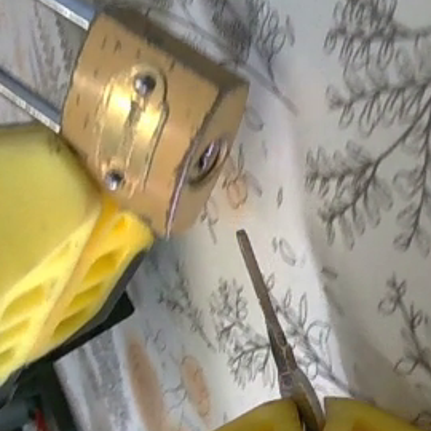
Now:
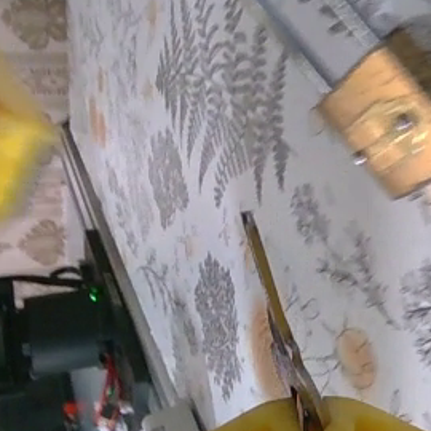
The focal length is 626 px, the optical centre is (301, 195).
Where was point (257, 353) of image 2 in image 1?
[136, 390]
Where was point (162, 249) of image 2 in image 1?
hidden
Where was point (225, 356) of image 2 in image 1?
[117, 398]
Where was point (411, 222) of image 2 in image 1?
[205, 243]
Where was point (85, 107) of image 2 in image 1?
out of view
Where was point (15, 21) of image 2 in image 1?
out of view
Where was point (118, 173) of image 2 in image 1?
hidden
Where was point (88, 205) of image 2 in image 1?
hidden
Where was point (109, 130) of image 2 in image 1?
hidden
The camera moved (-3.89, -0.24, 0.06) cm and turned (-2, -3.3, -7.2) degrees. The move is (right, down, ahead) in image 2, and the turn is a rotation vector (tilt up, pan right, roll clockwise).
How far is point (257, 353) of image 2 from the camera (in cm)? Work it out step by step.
Same point in image 1: (136, 390)
Lens distortion: small
With the camera's turn undone = (136, 390) rotated by (2, 3.3, 7.2) degrees = (154, 344)
Parallax in x = 154 - 257 = -103 px
Pixels from centre = 154 - 301 = -147 px
Depth = (focal length * move right - pixels from centre * move ahead) / parallax = (626 * (-3.89) - (-147) * 0.06) / (-103) = (-2435.14 - (-8.82)) / (-103) = -2426.32 / (-103) = 23.6 cm
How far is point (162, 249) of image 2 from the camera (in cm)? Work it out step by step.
Same point in image 1: hidden, so can't triangulate
Estimated depth ~ 34.6 cm
